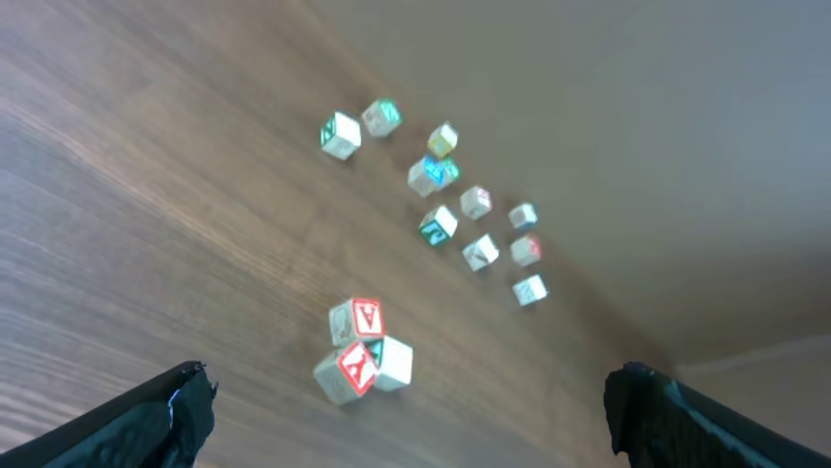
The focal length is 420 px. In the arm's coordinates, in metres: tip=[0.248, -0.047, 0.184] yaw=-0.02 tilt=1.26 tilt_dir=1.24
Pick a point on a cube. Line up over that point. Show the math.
Cube: pixel (342, 129)
Going straight down, the gripper lands: below the image
Offset right in the image ≈ 0.060 m
Offset up in the image ≈ 0.306 m
Image right, in the arm's axes = (cos(yaw), sin(yaw)) = (cos(-0.02), sin(-0.02)) = (1.000, -0.020)
Image up, in the arm's axes = (-sin(yaw), cos(yaw)) = (0.020, 1.000)
Move = offset right × image right + offset up × image up = 0.060 × (1.000, -0.020) + 0.306 × (0.020, 1.000) = (0.066, 0.305) m
Target = tip + move = (0.248, -0.047) + (0.066, 0.305) = (0.314, 0.258) m
Distance to move = √(0.066² + 0.305²) = 0.312 m
Lined up before the move (within 0.02 m)? 0.312 ≥ 0.02, so no
